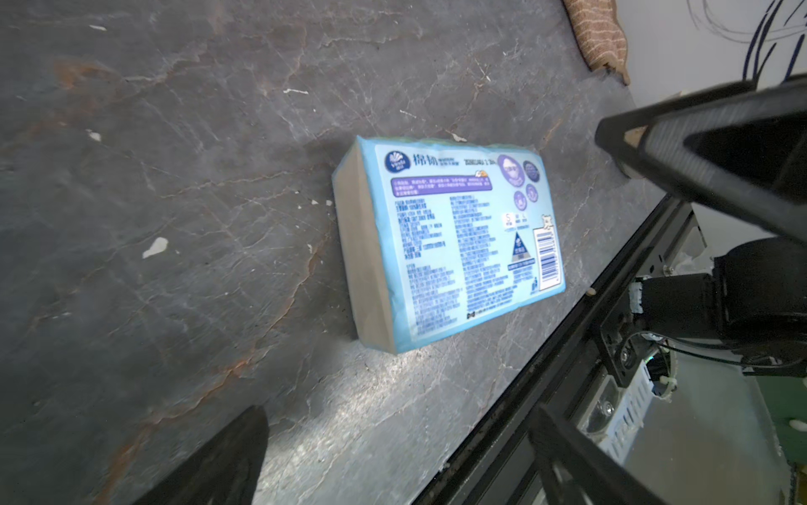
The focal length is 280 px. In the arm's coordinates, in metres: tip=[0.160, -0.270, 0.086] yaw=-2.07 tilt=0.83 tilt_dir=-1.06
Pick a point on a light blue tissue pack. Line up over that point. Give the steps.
Light blue tissue pack: at (458, 260)
Where the gripper would land: (331, 375)
Error right in the image ≈ 0.045 m
Error up in the image ≈ 0.058 m
Image right, in the arm's axes = (cos(yaw), sin(yaw)) = (cos(-2.07), sin(-2.07)) = (-0.479, -0.878)
Image up, in the arm's axes = (-sin(yaw), cos(yaw)) = (0.878, -0.479)
Move = error right * image right + error up * image up = 0.045 * (-0.479, -0.878) + 0.058 * (0.878, -0.479) = (0.029, -0.067) m
Goal = tip + move = (0.160, -0.270) + (0.029, -0.067) = (0.189, -0.337) m
Distance to move = sqrt(0.029^2 + (-0.067)^2) = 0.073 m
Lined up before the move (within 0.02 m)? 0.073 >= 0.02, so no
